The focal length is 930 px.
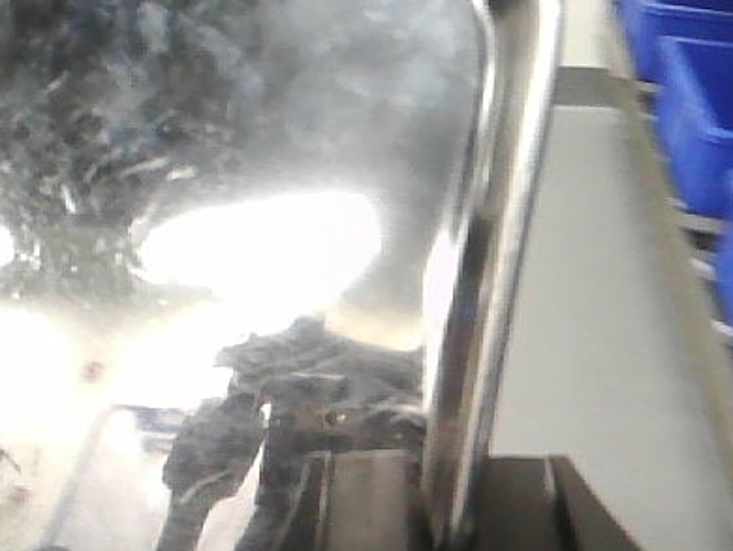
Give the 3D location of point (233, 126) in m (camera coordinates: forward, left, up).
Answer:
(0.160, 0.023, 0.025)

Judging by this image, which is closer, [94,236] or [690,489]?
[94,236]

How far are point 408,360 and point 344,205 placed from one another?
1.12 inches

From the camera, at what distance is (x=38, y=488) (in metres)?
0.155

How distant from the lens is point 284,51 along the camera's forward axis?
16.2cm

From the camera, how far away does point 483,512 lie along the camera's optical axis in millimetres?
98

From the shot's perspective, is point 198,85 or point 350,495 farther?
point 198,85

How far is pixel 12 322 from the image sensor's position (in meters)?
0.158

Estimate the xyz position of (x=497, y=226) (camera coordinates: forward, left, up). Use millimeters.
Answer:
(129, -18, 7)

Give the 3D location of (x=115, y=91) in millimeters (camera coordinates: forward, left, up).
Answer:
(161, 43, 32)

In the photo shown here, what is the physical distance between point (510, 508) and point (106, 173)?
0.314 ft

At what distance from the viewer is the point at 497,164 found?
5.69 inches

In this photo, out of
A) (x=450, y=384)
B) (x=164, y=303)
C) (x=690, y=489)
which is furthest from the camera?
(x=690, y=489)

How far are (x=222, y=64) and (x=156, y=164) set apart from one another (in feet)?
0.068

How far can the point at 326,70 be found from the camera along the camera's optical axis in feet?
0.526

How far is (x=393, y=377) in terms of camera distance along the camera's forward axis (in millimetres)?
155

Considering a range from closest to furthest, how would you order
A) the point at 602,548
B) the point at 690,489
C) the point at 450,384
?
the point at 602,548 < the point at 450,384 < the point at 690,489

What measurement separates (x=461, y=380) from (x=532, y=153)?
0.034m

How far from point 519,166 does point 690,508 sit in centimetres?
120.1

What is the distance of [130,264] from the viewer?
0.158m

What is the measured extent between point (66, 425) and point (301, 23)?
0.078 meters

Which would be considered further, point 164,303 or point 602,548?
point 164,303

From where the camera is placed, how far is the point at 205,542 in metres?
0.152
